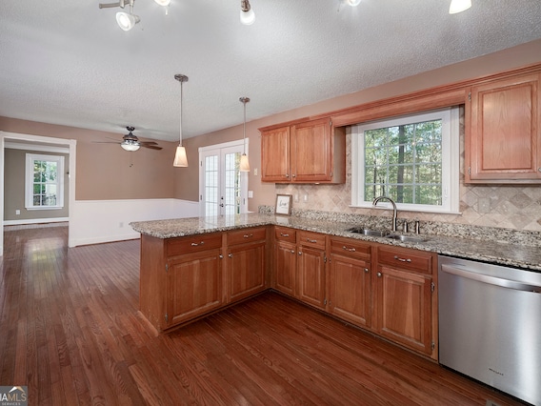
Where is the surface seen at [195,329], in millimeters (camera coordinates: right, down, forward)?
(-717, 1213, 2496)

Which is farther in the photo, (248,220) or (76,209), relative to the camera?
(76,209)

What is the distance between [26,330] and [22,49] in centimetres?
253

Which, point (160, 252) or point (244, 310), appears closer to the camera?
point (160, 252)

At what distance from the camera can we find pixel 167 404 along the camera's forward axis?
163cm

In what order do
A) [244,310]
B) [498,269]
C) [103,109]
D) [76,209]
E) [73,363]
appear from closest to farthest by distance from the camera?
[498,269]
[73,363]
[244,310]
[103,109]
[76,209]

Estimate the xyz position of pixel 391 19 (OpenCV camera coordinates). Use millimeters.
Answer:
(855, -1289, 1816)

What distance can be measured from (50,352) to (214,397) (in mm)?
1483

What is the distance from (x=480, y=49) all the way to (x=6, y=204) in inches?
443

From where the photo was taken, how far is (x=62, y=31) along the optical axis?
203cm

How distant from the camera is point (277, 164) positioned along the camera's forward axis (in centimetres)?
364

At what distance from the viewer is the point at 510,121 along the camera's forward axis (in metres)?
1.93

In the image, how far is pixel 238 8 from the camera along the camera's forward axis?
1.73 meters

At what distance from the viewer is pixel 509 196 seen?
2.14m

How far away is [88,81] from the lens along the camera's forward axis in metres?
2.98

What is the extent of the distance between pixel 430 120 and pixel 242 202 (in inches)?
125

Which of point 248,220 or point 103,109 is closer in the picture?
point 248,220

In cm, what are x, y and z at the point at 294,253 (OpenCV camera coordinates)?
(28, 59, 301)

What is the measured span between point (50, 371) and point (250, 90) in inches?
126

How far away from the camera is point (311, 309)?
290 centimetres

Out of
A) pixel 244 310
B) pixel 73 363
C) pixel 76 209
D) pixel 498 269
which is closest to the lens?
pixel 498 269

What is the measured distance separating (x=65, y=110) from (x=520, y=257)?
579 cm

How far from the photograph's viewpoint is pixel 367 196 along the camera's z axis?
10.3 feet
